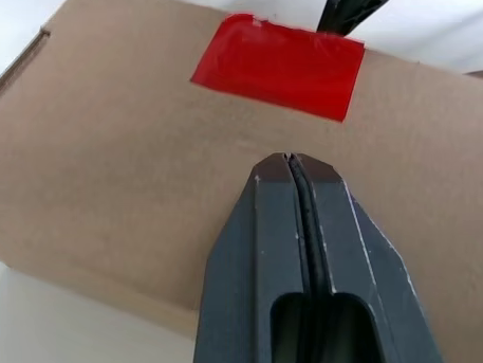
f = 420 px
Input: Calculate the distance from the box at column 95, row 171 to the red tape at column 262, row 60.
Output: It comes to 5.8 centimetres.
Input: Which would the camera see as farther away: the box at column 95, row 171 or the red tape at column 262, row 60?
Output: The red tape is more distant.
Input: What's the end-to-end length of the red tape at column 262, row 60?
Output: I'd put the red tape at column 262, row 60 at 4.7 centimetres.
